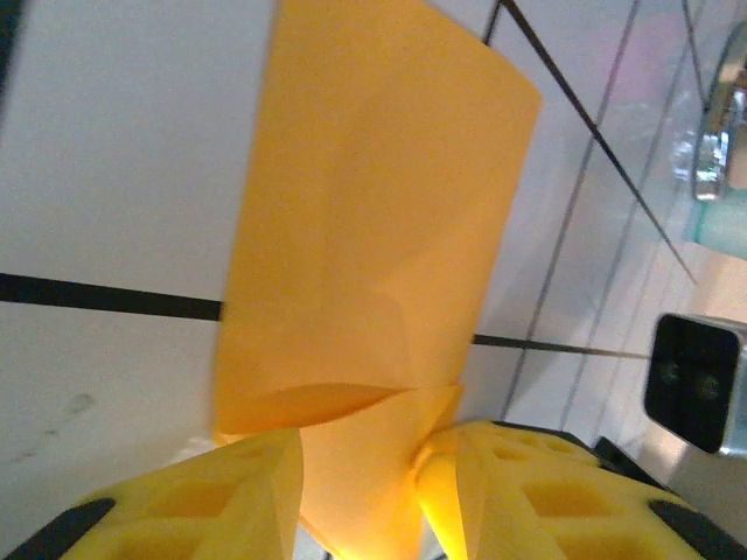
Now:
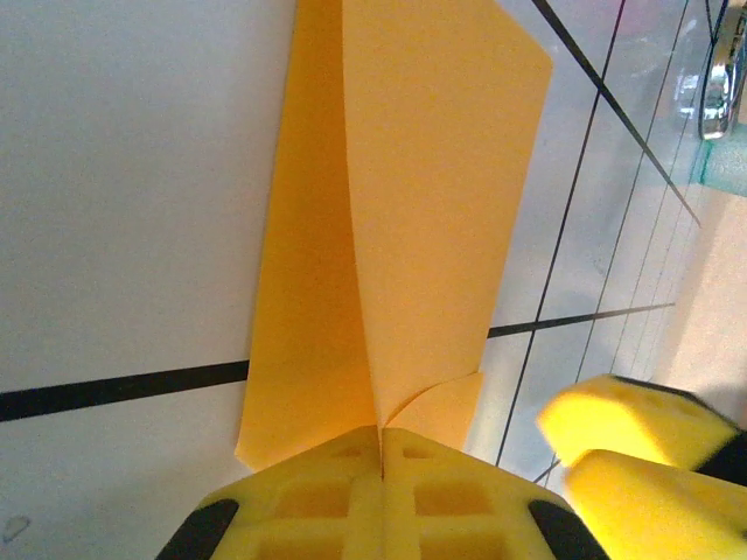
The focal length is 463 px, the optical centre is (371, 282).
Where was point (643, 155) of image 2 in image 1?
[638, 208]
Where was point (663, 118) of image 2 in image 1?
[658, 177]
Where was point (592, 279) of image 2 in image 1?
[583, 319]
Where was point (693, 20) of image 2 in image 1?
[686, 92]
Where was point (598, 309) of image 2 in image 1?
[589, 346]
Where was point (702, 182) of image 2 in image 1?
[697, 241]
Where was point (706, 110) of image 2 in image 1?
[699, 173]
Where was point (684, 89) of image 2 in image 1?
[679, 152]
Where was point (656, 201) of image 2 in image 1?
[650, 255]
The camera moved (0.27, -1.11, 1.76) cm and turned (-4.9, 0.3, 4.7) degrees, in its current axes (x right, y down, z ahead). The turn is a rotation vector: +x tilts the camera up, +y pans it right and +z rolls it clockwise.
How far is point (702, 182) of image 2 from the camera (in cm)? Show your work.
Same point in image 1: (697, 241)
Lens distortion: small
With the camera's turn undone = (697, 241) rotated by (4.9, -0.3, -4.7) degrees = (692, 174)
Disparity in x = 692 - 702 = -10 px
Pixels from centre = 692 - 371 = 321 px
Depth = (focal length · move right - pixels from centre · move ahead) / disparity = (463 · 0.27 - 321 · 1.76) / (-10) = (125.01 - 564.96) / (-10) = -439.95 / (-10) = 44.0 cm
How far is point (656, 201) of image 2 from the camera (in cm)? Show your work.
Same point in image 1: (650, 255)
Lens distortion: small
With the camera's turn undone = (650, 255) rotated by (4.9, -0.3, -4.7) degrees = (645, 192)
Disparity in x = 645 - 656 = -11 px
Pixels from centre = 645 - 371 = 274 px
Depth = (focal length · move right - pixels from centre · move ahead) / disparity = (463 · 0.27 - 274 · 1.76) / (-11) = (125.01 - 482.24) / (-11) = -357.23 / (-11) = 32.5 cm
